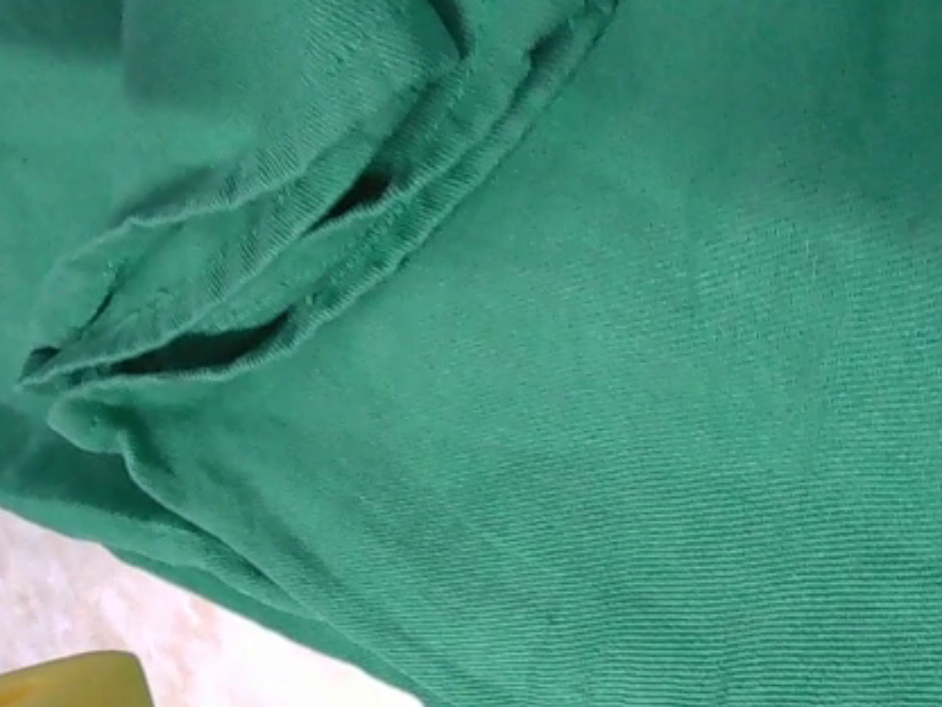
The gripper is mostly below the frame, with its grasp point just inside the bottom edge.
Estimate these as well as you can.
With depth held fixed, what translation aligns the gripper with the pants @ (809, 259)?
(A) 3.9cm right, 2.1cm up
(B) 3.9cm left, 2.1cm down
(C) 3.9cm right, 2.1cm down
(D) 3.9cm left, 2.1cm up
A
